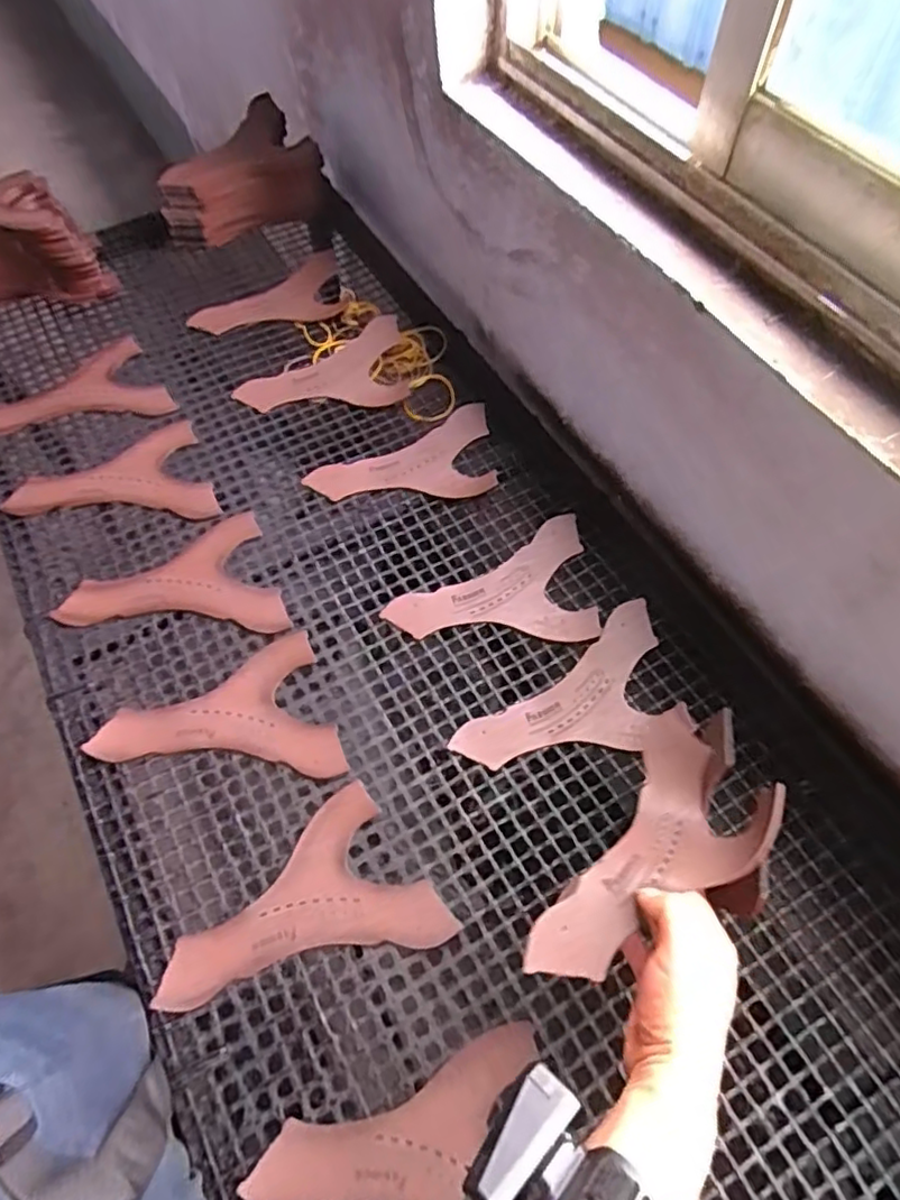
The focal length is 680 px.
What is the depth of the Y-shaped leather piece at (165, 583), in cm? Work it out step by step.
Edges: (63, 602), (260, 535)
Real size ≈ 21.4 cm
Size in pixels = √((260 − 63)² + (602 − 535)²) = 208 px
Distance from the camera = focal length × real size ÷ size in pixels = 680 × 21.4 ÷ 208 = 70.0 cm
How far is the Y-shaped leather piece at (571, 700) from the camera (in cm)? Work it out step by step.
Edges: (449, 750), (643, 600)
Real size ≈ 23.1 cm
Size in pixels = √((643 − 449)² + (750 − 600)²) = 245 px
Distance from the camera = focal length × real size ÷ size in pixels = 680 × 23.1 ÷ 245 = 64.1 cm
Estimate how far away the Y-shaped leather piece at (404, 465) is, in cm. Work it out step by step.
Edges: (304, 486), (484, 408)
Real size ≈ 22.7 cm
Size in pixels = √((484 − 304)² + (486 − 408)²) = 196 px
Distance from the camera = focal length × real size ÷ size in pixels = 680 × 22.7 ÷ 196 = 78.8 cm
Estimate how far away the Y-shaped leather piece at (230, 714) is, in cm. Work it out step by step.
Edges: (96, 733), (311, 664)
Real size ≈ 20.8 cm
Size in pixels = √((311 − 96)² + (733 − 664)²) = 226 px
Distance from the camera = focal length × real size ÷ size in pixels = 680 × 20.8 ÷ 226 = 62.6 cm
